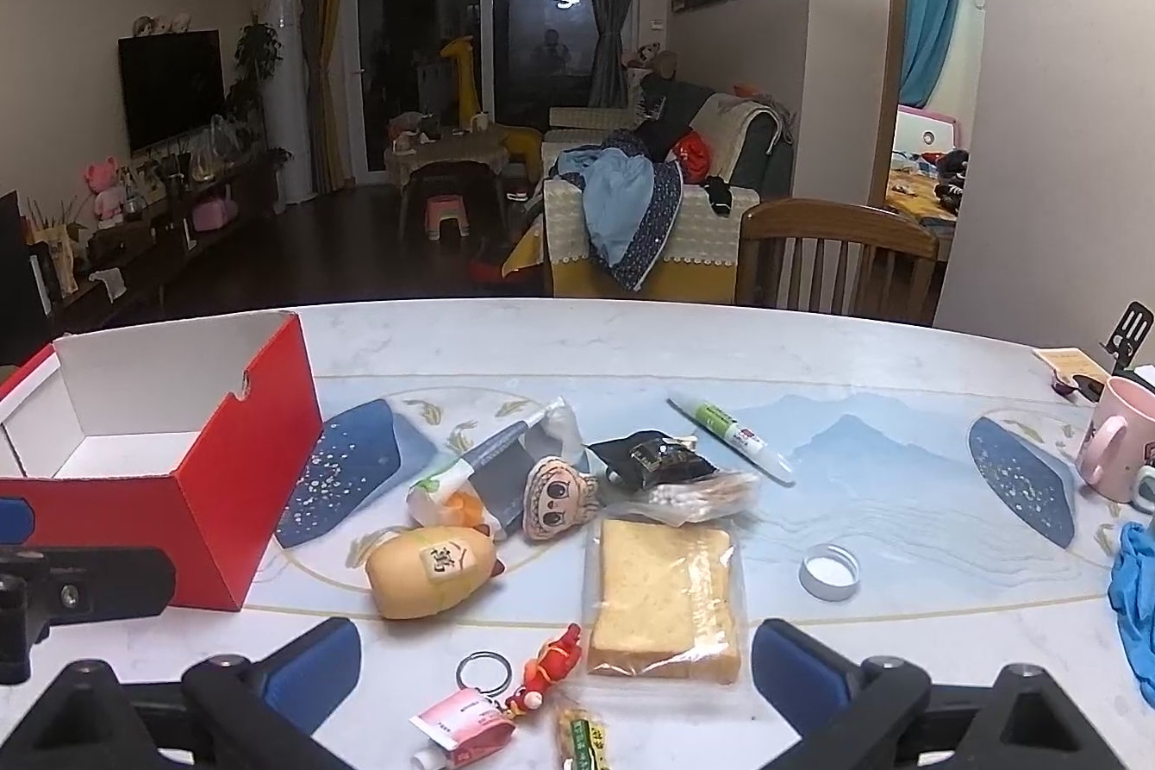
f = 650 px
A gripper closing on the bagged bread near column 661, row 587 needs an opening of about 8.1 cm.
The bagged bread near column 661, row 587 has a depth from the camera of 35.2 cm.
